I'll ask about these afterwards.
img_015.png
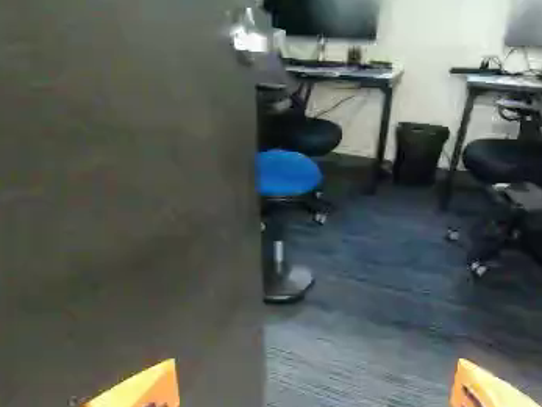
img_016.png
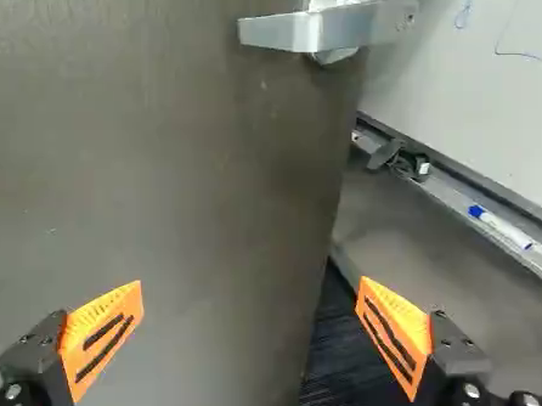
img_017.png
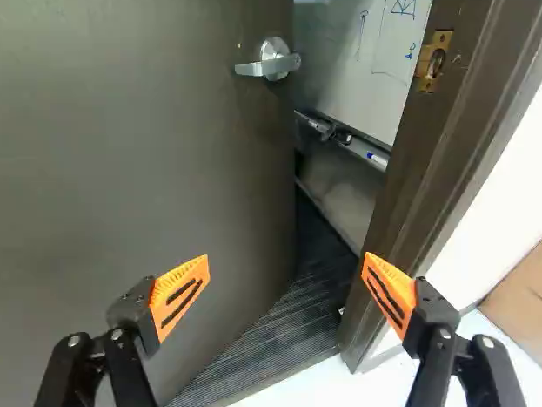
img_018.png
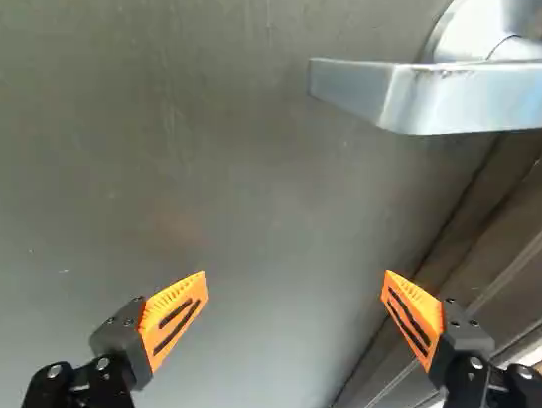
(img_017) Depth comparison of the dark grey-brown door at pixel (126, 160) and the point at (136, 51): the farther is the dark grey-brown door at pixel (126, 160).
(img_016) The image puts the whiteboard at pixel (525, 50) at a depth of 1.7 ft.
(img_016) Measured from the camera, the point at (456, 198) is 2.2 ft away.
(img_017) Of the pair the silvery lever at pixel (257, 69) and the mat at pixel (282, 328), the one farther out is the mat.
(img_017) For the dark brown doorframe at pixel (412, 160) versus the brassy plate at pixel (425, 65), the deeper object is the dark brown doorframe.
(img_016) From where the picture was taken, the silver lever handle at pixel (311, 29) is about 0.6 ft away.
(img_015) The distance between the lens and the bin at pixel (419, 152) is 9.0 ft.
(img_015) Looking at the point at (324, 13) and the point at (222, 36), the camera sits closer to the point at (222, 36).
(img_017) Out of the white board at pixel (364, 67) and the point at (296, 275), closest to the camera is the white board at pixel (364, 67).
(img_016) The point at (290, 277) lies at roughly 1.4 ft from the camera.
